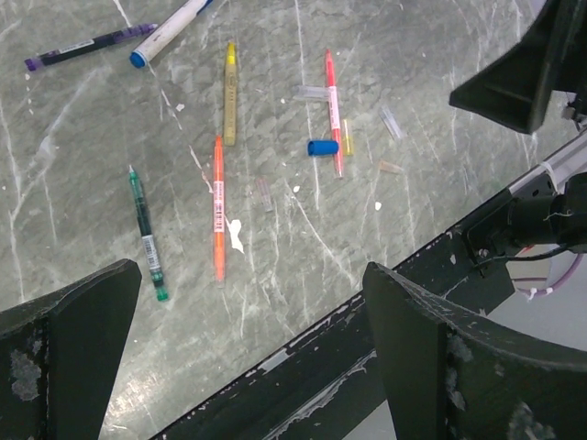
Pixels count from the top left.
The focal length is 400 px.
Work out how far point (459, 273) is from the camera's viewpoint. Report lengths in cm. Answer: 51.5 centimeters
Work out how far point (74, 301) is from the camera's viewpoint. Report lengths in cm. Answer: 9.8 centimeters
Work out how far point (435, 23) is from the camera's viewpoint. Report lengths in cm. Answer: 53.9 centimeters
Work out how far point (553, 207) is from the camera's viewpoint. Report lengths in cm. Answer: 49.7 centimeters
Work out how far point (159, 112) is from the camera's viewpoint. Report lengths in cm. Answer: 36.1 centimeters
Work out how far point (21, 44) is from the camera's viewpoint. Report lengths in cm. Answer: 31.4 centimeters
